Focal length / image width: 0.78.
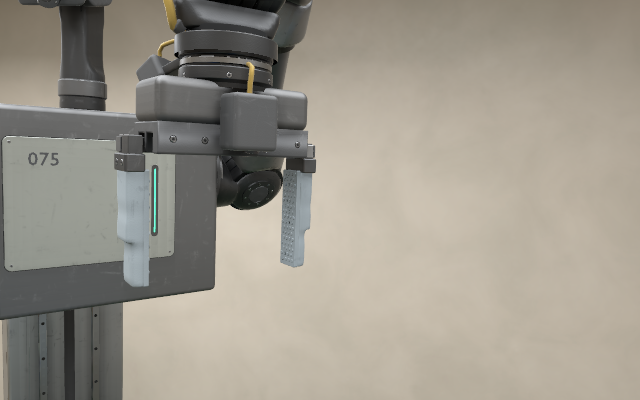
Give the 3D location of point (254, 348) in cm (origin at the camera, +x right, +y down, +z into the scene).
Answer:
(-28.1, 63.8, 214.5)

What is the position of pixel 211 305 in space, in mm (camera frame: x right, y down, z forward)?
(-468, 455, 2155)

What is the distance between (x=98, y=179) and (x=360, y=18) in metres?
1.524

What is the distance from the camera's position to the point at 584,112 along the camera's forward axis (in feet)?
6.135

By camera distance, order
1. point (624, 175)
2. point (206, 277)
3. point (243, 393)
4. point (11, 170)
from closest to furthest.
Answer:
point (11, 170), point (206, 277), point (624, 175), point (243, 393)

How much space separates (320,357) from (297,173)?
1.858m

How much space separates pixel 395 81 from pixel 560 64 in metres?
0.611

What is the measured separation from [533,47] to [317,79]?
0.825m

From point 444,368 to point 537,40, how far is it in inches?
52.37

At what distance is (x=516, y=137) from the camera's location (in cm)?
191.3

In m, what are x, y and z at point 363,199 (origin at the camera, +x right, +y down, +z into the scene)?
(0.176, -0.002, 2.018)

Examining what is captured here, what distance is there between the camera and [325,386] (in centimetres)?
211.6

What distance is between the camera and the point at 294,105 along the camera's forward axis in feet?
1.162

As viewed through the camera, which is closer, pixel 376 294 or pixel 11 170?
pixel 11 170

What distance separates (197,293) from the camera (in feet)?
7.082

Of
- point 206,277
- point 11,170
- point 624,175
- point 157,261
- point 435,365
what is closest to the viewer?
point 11,170

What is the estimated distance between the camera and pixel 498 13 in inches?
74.03

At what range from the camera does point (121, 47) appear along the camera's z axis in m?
2.103

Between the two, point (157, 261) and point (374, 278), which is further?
point (374, 278)

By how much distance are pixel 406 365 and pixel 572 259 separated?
77.6cm

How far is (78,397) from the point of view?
87.6 cm

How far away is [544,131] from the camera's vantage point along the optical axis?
6.221ft

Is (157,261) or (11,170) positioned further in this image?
(157,261)
